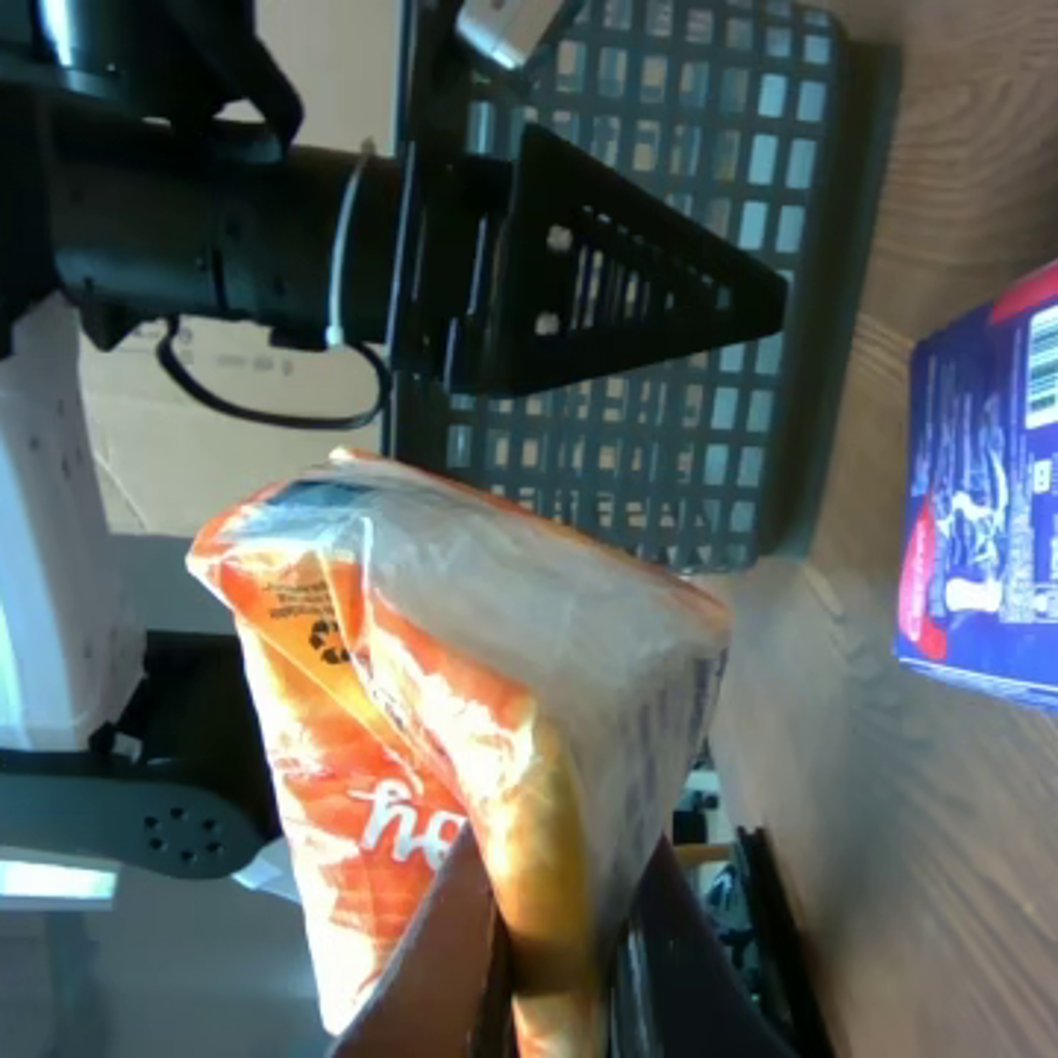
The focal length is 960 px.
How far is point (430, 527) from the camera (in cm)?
9.4
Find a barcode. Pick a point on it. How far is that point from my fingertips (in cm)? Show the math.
Where the fingertips would meet: pixel (560, 875), depth ≈ 9.5 cm
Barcode: pixel (1050, 333), depth ≈ 25.8 cm
Forward = object depth − fingertip depth = 25.8 − 9.5 = 16.3 cm
Right of the fingertips ≈ 13.3 cm
Down from the fingertips ≈ -8.7 cm
Distance = √(forward² + right² + down²) = √(16.3² + 13.3² + (-8.7)²) = 22.8 cm
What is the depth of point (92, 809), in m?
0.391
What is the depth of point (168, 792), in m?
0.385
